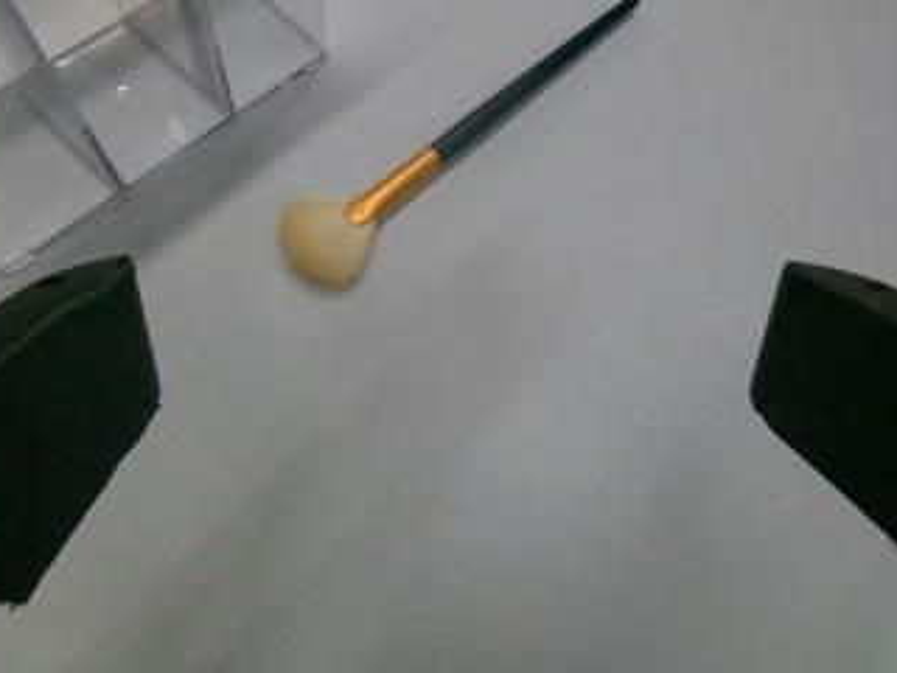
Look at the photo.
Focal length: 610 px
**Is the tan bristle tuft over 40 millimetres wide? (Y/N)**
N

**Could you work out how the gold ferrule located at (419, 172) must move to reach the tan bristle tuft located at (323, 239), in terms of the camera's left/right, up/down and forward/back?**
left 27 millimetres / down 23 millimetres / back 12 millimetres

